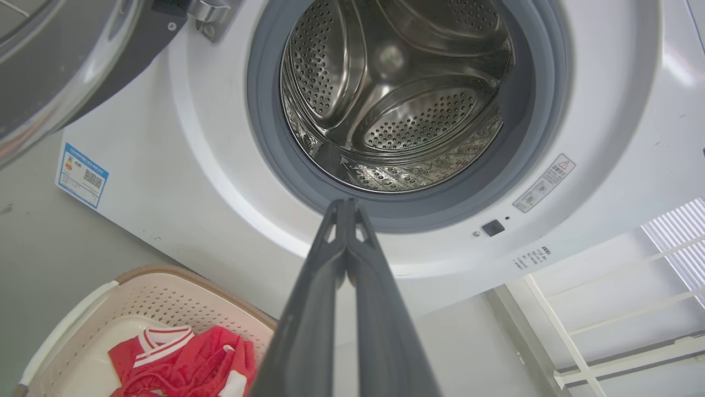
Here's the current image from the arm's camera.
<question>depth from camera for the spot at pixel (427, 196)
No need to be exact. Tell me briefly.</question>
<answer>Approximately 415 mm.</answer>
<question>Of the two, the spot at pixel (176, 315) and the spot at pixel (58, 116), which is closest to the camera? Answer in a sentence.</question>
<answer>The spot at pixel (58, 116) is in front.</answer>
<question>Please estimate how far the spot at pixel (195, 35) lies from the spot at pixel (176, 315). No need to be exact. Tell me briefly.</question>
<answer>Just about 399 mm.</answer>
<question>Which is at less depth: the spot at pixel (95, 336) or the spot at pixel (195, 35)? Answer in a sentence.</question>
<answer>Pretty sure it's the spot at pixel (195, 35).</answer>
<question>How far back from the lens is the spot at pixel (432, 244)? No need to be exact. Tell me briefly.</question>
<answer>410 mm, roughly.</answer>
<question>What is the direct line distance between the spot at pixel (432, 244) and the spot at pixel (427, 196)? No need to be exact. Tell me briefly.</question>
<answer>Around 73 mm.</answer>
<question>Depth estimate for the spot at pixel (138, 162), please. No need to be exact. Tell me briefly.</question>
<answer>Somewhere near 366 mm.</answer>
